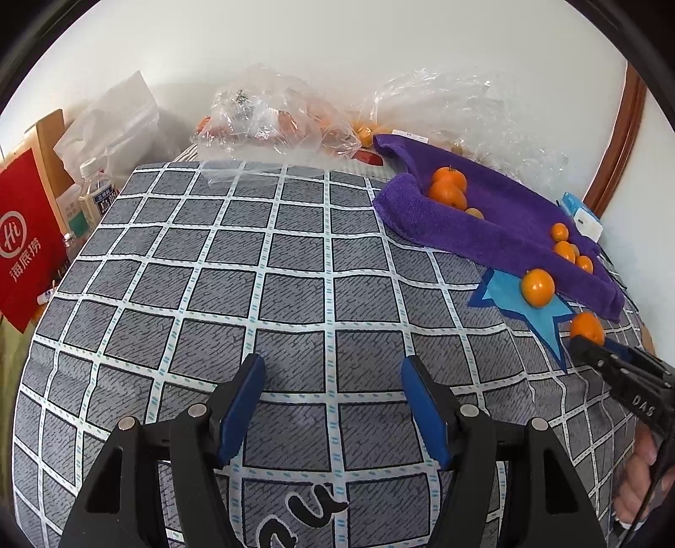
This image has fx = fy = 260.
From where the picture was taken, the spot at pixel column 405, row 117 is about 342 mm away.
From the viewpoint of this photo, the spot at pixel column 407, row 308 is 153 mm away.
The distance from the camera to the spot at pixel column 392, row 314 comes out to 146 mm.
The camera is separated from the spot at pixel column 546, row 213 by 314 mm.
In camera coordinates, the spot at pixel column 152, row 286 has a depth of 132 mm.
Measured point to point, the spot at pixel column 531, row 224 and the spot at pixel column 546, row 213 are 84 mm apart.
